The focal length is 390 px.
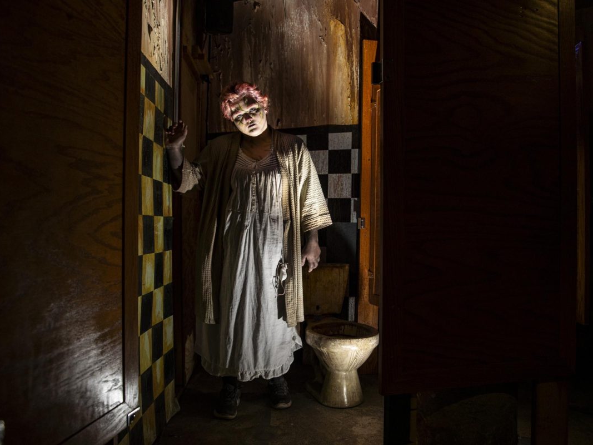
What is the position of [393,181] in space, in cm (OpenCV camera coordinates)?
(25, -11, 101)

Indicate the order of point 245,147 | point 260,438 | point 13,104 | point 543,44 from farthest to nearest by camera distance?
1. point 245,147
2. point 260,438
3. point 543,44
4. point 13,104

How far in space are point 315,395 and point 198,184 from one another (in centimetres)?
138

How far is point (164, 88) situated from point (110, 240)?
1.21m

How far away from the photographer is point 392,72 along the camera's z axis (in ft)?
3.33

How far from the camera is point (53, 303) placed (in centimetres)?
71

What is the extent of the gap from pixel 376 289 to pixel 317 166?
1.07 meters

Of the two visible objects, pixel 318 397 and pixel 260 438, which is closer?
pixel 260 438

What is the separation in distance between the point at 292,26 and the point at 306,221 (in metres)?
1.58

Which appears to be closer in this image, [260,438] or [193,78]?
[260,438]

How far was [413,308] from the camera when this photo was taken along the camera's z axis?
102 centimetres

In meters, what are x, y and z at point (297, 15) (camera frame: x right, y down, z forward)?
(0.01, -1.53, 2.86)

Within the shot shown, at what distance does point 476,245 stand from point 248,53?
240cm

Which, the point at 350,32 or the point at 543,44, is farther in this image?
the point at 350,32

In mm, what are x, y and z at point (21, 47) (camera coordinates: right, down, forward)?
(-438, -279, 629)

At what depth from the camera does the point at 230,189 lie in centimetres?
212

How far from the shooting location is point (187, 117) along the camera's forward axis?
92.6 inches

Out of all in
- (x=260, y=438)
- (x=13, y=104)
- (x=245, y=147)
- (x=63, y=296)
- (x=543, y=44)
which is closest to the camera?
(x=13, y=104)

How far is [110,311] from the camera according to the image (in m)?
0.86

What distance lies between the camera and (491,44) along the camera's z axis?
1.10 metres

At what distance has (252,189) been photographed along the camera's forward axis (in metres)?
2.08

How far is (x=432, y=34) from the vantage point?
1.04 meters

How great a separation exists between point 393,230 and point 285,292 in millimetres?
1181
